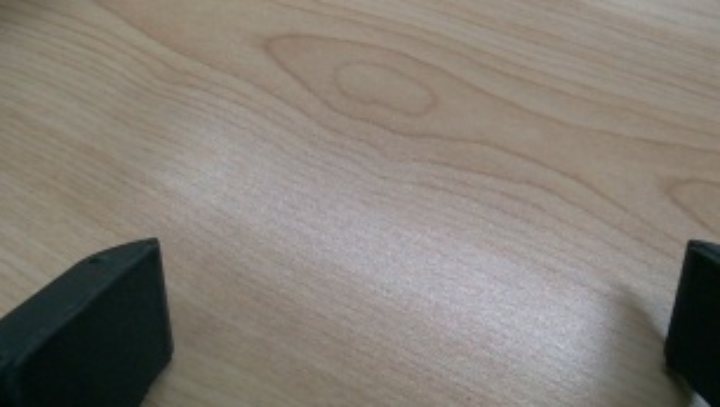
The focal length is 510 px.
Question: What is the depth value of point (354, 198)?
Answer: about 0.109 meters

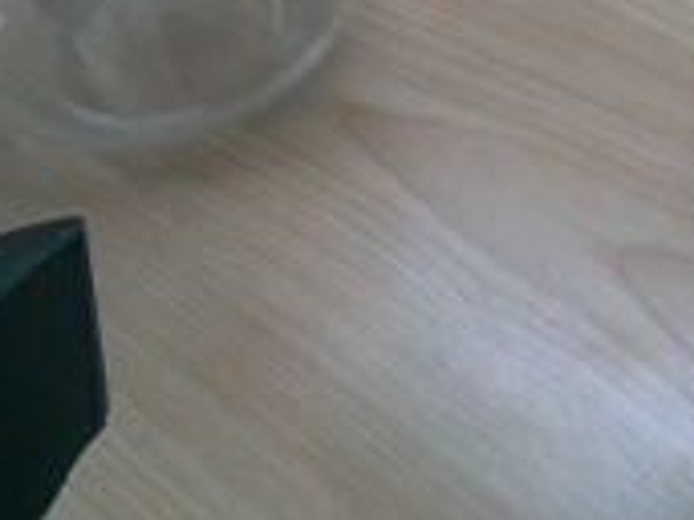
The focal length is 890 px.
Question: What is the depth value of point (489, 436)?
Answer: about 0.135 meters

